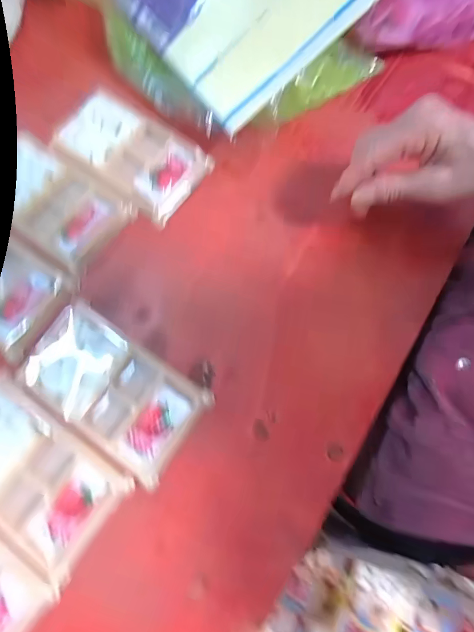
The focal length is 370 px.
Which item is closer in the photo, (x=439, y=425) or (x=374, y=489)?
(x=439, y=425)

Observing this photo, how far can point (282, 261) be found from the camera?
0.31 metres

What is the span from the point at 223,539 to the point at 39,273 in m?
0.25

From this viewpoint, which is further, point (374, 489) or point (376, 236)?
point (374, 489)

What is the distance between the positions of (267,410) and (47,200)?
0.26m

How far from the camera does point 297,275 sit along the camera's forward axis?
12.04 inches

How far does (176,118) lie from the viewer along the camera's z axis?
13.21 inches

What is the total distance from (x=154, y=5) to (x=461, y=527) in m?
0.48

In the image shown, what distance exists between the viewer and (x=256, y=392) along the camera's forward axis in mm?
285

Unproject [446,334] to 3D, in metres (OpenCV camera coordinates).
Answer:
(0.181, 0.016, 0.315)

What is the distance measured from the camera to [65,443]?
0.27 m

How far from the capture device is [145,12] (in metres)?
0.31

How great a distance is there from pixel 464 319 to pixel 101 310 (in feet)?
1.00

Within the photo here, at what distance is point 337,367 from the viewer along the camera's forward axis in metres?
0.29

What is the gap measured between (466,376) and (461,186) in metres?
0.15

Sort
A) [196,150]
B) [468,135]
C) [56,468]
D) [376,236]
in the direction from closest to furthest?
[468,135] → [56,468] → [376,236] → [196,150]

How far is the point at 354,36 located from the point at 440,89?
100 millimetres

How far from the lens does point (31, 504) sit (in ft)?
0.85

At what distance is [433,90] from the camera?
1.166 ft

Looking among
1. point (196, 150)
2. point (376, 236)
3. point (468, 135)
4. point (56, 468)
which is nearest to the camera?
point (468, 135)

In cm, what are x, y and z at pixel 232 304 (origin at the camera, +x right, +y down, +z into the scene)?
(-0.4, -0.9, 30.0)

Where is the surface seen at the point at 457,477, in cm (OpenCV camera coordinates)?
(16.6, 12.1, 27.6)

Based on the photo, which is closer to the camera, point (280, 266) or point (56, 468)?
point (56, 468)
